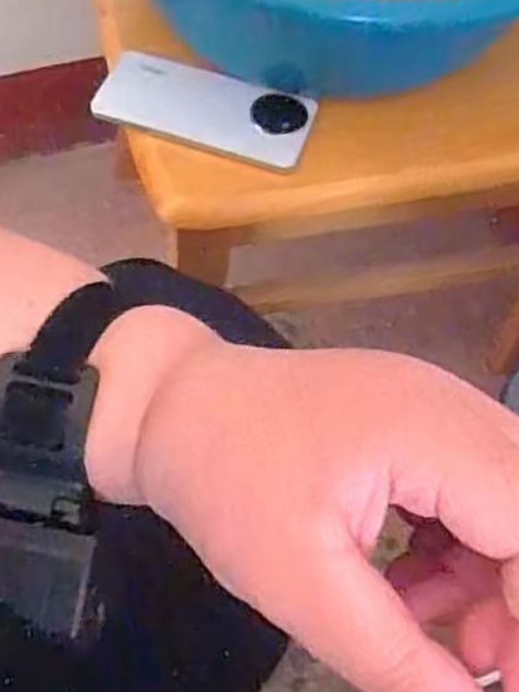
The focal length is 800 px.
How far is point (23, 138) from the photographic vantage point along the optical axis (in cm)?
106.5

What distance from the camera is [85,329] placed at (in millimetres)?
274

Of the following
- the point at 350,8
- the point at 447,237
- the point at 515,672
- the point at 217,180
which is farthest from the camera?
the point at 447,237

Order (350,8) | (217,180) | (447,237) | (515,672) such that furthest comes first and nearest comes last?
1. (447,237)
2. (217,180)
3. (350,8)
4. (515,672)

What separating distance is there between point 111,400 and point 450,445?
0.10m

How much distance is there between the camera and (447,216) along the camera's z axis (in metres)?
0.69

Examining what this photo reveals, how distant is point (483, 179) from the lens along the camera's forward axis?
2.027ft

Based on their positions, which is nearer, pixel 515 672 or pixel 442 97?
pixel 515 672

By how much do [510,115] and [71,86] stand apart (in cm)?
62.5

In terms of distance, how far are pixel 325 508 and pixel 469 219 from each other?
0.53 meters

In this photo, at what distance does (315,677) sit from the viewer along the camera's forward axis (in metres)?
0.80

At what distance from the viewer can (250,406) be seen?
0.25m

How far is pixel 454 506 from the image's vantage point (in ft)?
0.74

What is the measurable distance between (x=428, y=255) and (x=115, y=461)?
0.55 meters

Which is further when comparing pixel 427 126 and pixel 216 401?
pixel 427 126

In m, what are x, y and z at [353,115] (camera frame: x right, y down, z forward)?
(0.071, -0.176, 0.609)

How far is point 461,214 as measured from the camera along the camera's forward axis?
2.293 feet

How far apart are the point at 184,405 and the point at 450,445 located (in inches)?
3.07

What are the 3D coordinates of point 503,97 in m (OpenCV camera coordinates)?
(0.182, -0.189, 0.617)

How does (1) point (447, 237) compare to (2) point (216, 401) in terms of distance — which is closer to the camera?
(2) point (216, 401)

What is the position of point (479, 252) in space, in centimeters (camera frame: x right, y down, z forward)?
(19.8, -8.9, 76.3)

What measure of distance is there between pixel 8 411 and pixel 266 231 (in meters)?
0.38

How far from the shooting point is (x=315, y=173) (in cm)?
58.5
